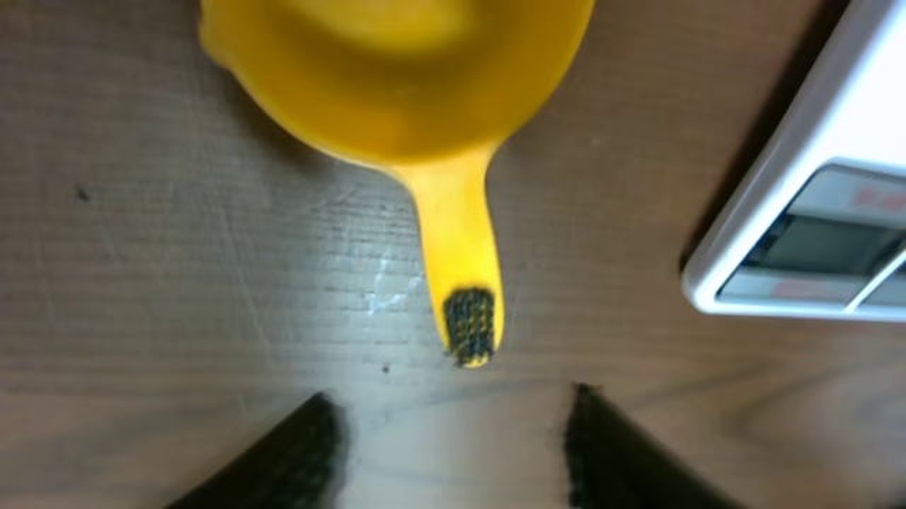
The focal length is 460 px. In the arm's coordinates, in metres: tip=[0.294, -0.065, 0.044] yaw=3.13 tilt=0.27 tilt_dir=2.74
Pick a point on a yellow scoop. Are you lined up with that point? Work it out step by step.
Yellow scoop: pixel (401, 82)
Spot straight below the gripper: (408, 268)
Error right in the picture ~ 0.000 m
Error up in the picture ~ 0.058 m
Picture right, in the arm's axes = (cos(yaw), sin(yaw)) = (cos(3.13), sin(3.13)) = (-1.000, 0.012)
Picture up, in the arm's axes = (-sin(yaw), cos(yaw)) = (-0.012, -1.000)
Move = error right * picture right + error up * picture up = 0.000 * (-1.000, 0.012) + 0.058 * (-0.012, -1.000) = (-0.001, -0.058) m
Target = tip + move = (0.294, -0.065) + (-0.001, -0.058) = (0.293, -0.123) m
Distance to move = sqrt((-0.001)**2 + (-0.058)**2) = 0.058 m
Lined up (within 0.02 m)? 0.058 >= 0.02, so no
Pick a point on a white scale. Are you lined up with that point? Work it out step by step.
White scale: pixel (800, 253)
Spot straight below the gripper: (408, 268)
Error right in the picture ~ 0.130 m
Error up in the picture ~ 0.000 m
Picture right, in the arm's axes = (cos(yaw), sin(yaw)) = (cos(3.13), sin(3.13)) = (-1.000, 0.012)
Picture up, in the arm's axes = (-sin(yaw), cos(yaw)) = (-0.012, -1.000)
Move = error right * picture right + error up * picture up = 0.130 * (-1.000, 0.012) + 0.000 * (-0.012, -1.000) = (-0.130, 0.002) m
Target = tip + move = (0.294, -0.065) + (-0.130, 0.002) = (0.164, -0.063) m
Distance to move = sqrt((-0.130)**2 + 0.002**2) = 0.130 m
Lined up (within 0.02 m)? 0.130 >= 0.02, so no
